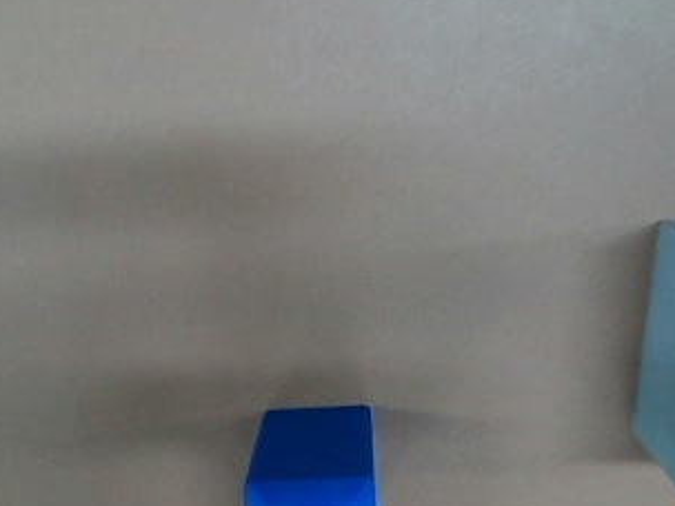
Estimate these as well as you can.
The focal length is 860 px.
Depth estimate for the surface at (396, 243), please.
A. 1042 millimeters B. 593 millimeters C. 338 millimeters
C
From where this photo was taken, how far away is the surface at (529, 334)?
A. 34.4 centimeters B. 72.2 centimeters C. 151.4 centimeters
A
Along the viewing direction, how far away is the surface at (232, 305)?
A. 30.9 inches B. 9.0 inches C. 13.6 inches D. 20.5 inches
C
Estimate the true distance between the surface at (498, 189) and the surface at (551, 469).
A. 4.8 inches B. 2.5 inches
A
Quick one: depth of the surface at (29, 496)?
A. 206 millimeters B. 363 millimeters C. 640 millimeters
B
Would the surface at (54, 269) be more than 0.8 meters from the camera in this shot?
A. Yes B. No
B
